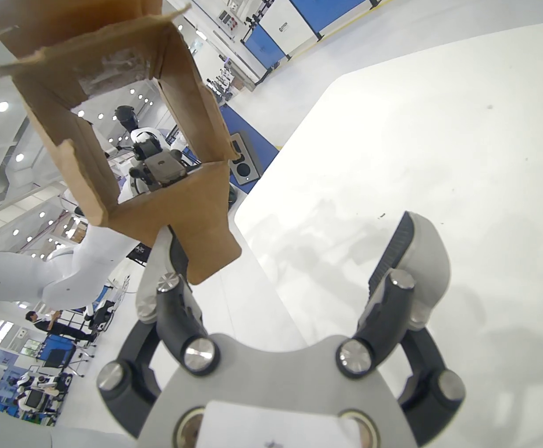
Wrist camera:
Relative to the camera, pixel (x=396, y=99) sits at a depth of 40 centimeters.
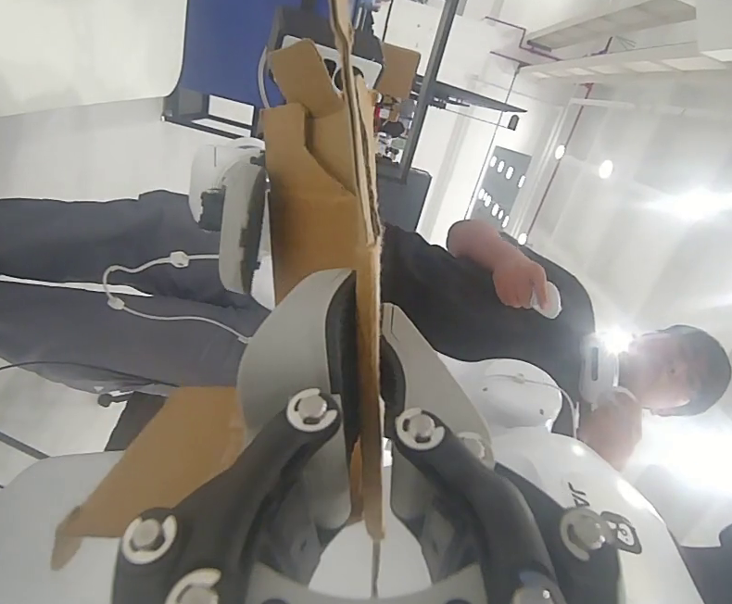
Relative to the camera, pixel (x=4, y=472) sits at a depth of 134 centimeters.
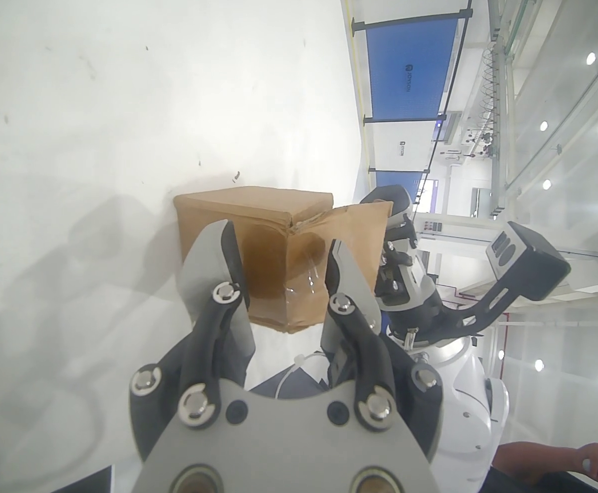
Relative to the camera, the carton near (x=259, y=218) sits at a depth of 11 centimeters.
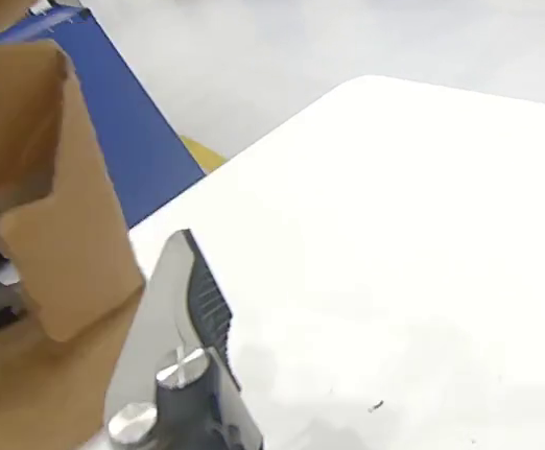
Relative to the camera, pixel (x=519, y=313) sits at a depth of 35 centimeters.
